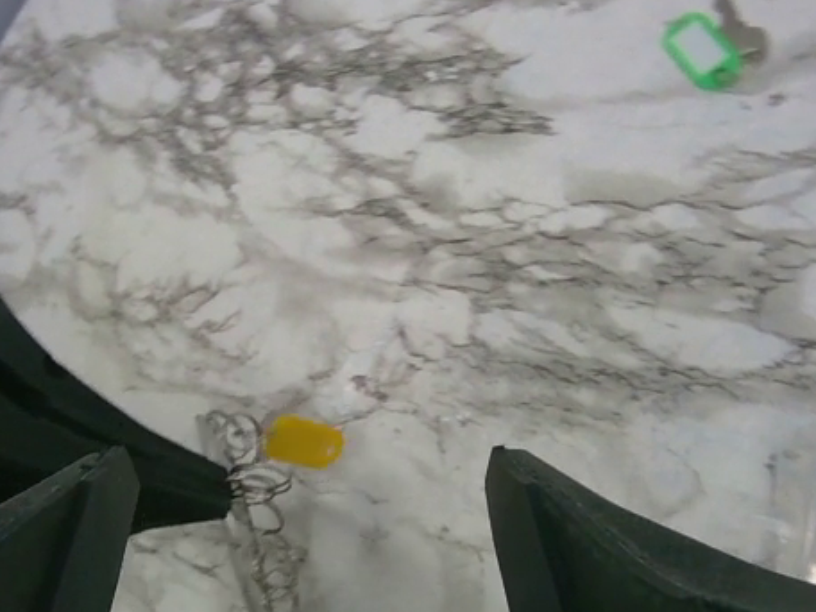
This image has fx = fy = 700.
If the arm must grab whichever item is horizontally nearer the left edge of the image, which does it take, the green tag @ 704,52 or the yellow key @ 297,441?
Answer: the yellow key
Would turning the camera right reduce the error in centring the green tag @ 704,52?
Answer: yes
